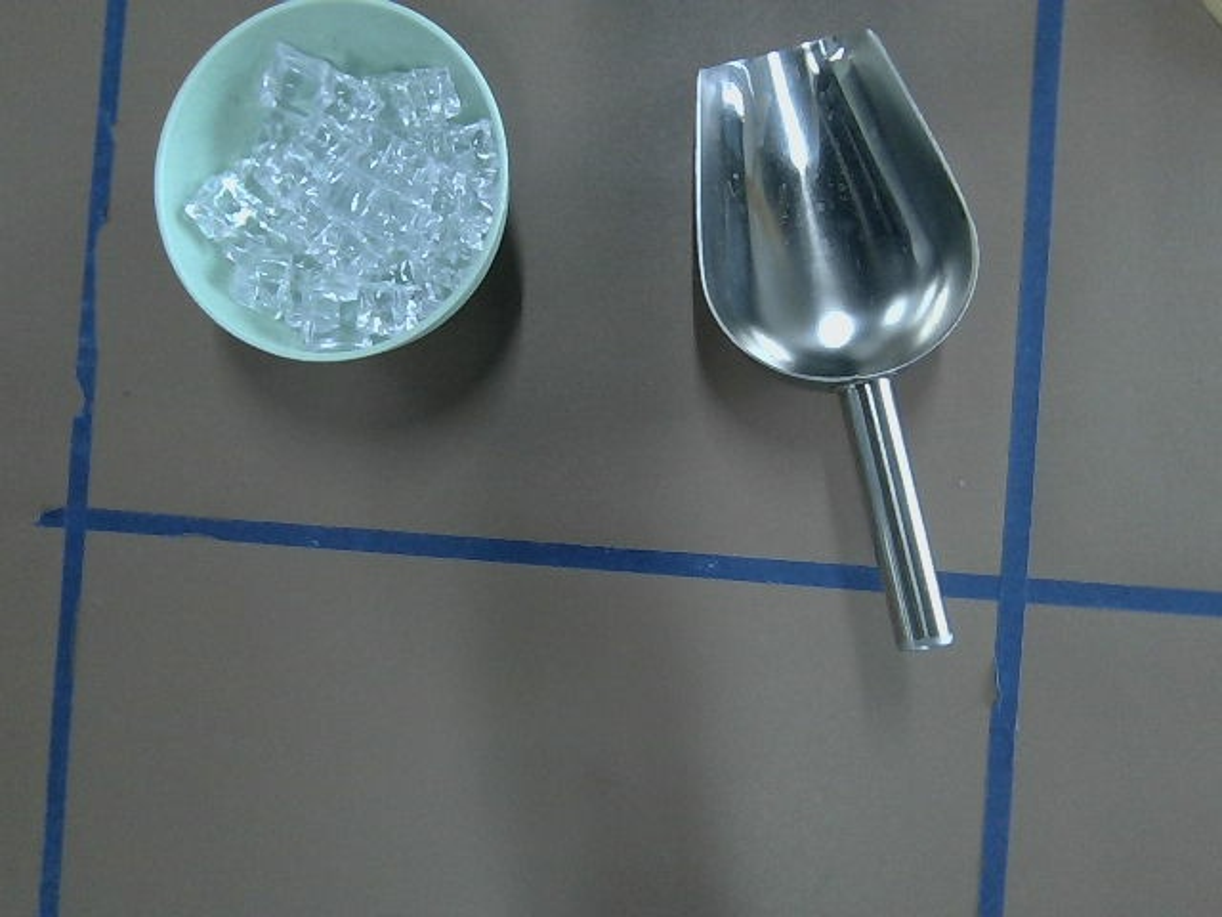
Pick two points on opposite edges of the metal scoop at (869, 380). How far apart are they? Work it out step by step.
True size ≈ 23.2 cm
Endpoints: (785, 49), (937, 643)
Size in pixels = √((937 - 785)² + (643 - 49)²) = 613 px
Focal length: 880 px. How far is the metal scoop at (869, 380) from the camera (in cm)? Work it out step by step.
Depth = focal length · true size / size in pixels = 880 · 23.2 / 613 = 33.3 cm
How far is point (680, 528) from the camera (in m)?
0.363
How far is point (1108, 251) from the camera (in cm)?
34.6
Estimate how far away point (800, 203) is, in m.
0.336
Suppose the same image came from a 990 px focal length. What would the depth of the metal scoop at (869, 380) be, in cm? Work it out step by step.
Depth = focal length · true size / size in pixels = 990 · 23.2 / 613 = 37.5 cm
